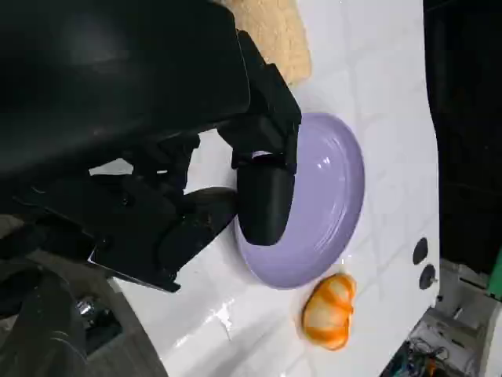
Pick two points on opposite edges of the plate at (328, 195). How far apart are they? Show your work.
Physical size ≈ 19.3 cm
Edge pixels: (261, 280), (353, 135)
Size in the image = √((353 - 261)² + (280 - 135)²) = 172 px
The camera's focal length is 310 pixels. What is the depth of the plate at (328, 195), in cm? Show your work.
Distance from the camera = focal length × physical size / size in the image = 310 × 19.3 / 172 = 34.8 cm
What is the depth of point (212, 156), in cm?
27.8
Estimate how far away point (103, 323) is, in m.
0.85
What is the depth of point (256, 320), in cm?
35.5
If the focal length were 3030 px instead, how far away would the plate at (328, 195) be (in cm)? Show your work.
Distance from the camera = focal length × physical size / size in the image = 3030 × 19.3 / 172 = 340.0 cm
